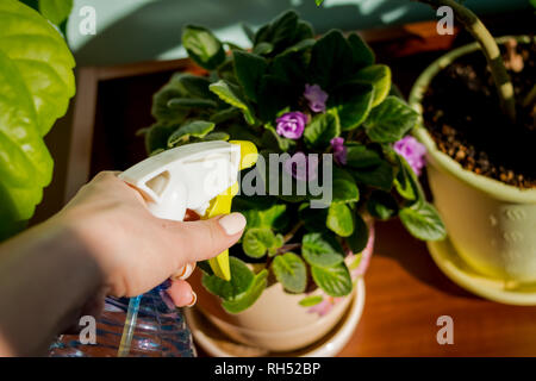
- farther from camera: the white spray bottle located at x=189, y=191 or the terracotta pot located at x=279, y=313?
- The terracotta pot.
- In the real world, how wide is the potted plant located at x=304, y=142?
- 271 mm.
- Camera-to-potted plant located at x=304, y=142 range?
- 627 mm.
